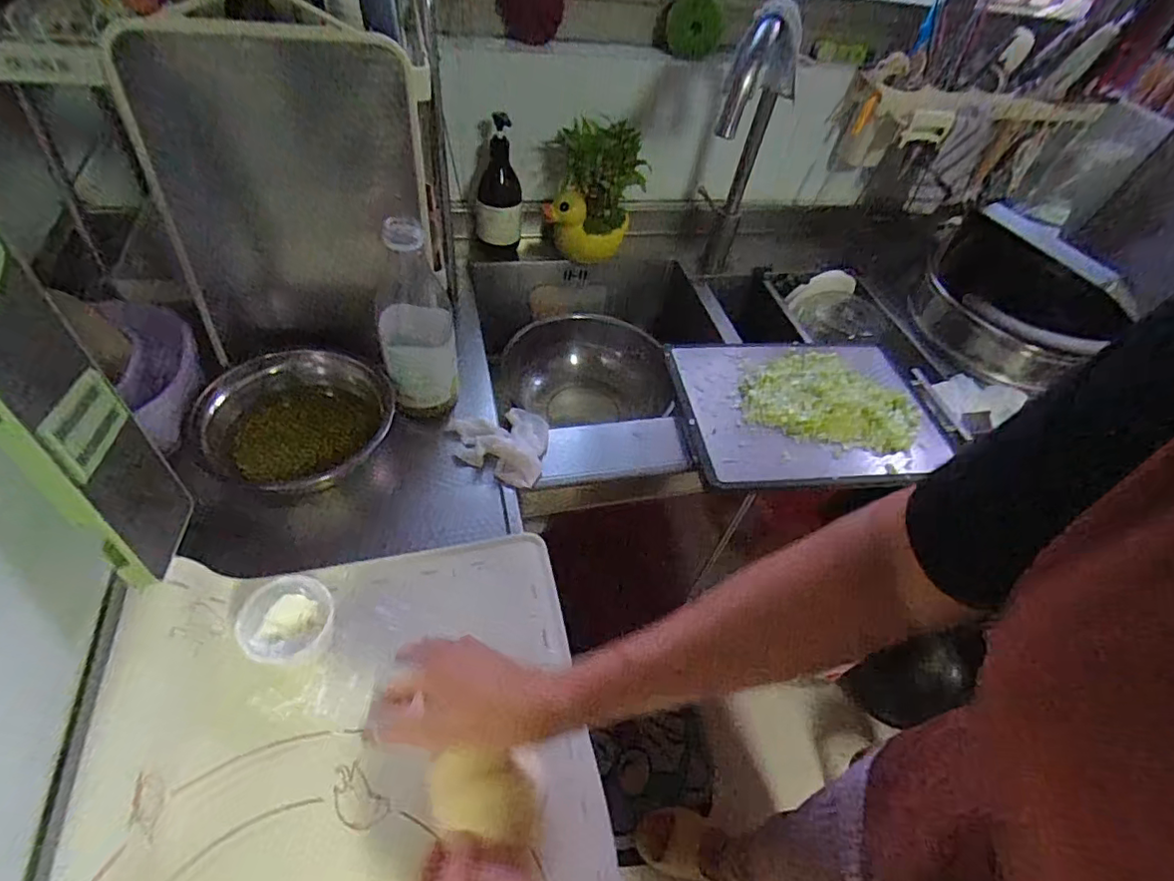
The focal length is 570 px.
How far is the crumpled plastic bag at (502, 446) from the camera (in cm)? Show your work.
Edges: (447, 428), (549, 428)
Real span ≈ 12.9 cm
Span in pixels = 549 − 447 = 102 px
Distance = focal length × real span ÷ span in pixels = 570 × 12.9 ÷ 102 = 72.1 cm
